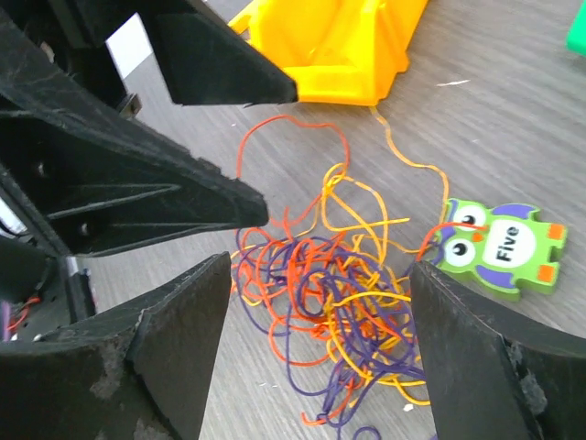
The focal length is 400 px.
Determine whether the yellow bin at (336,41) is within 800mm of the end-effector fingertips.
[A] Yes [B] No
[A]
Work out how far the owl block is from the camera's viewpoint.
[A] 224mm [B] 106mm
[A]
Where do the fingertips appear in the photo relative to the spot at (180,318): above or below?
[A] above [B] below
[A]
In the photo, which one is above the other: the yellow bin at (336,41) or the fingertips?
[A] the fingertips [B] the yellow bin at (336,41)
[B]
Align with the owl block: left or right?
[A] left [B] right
[B]
